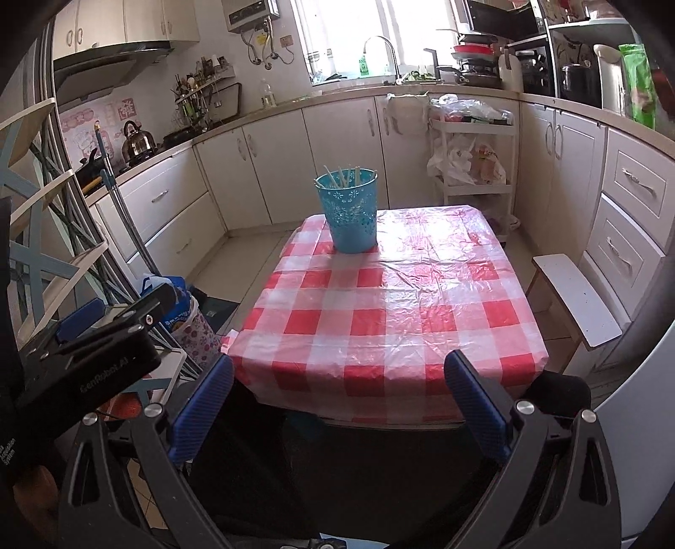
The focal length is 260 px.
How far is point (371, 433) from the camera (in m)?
0.64
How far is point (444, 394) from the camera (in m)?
0.32
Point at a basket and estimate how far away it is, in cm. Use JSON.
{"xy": [350, 208], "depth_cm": 49.4}
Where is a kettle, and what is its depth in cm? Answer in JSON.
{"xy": [139, 145], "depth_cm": 108.3}
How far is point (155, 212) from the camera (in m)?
1.08
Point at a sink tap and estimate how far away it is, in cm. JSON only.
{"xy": [395, 65], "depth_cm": 117.1}
